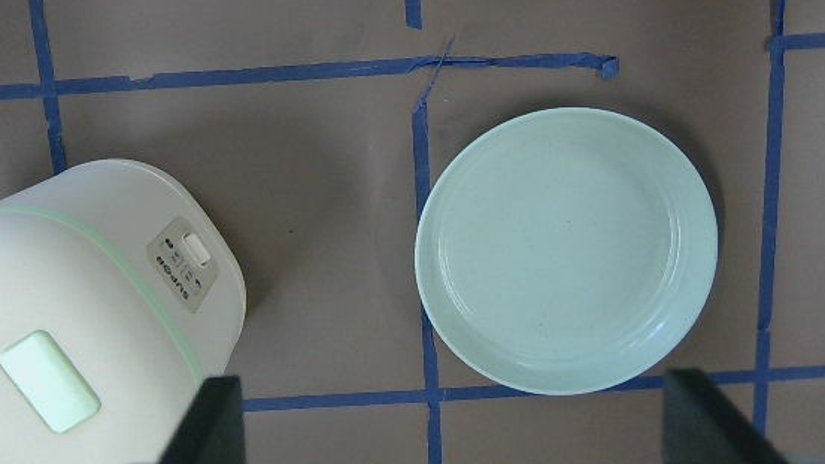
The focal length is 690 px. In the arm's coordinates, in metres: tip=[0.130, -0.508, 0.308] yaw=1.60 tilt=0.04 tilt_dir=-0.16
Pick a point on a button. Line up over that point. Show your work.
Button: at (196, 248)
Spot straight below the gripper: (419, 163)
Error right in the picture ~ -0.131 m
Error up in the picture ~ -0.034 m
Picture right, in the arm's axes = (cos(yaw), sin(yaw)) = (cos(1.60), sin(1.60)) = (-0.029, 1.000)
Picture up, in the arm's axes = (-sin(yaw), cos(yaw)) = (-1.000, -0.029)
Move = error right * picture right + error up * picture up = -0.131 * (-0.029, 1.000) + (-0.034) * (-1.000, -0.029) = (0.038, -0.130) m
Goal = tip + move = (0.130, -0.508) + (0.038, -0.130) = (0.168, -0.638) m
Distance to move = sqrt(0.038**2 + (-0.130)**2) = 0.135 m
Lined up to begin with (within 0.02 m)? 0.135 >= 0.02, so no
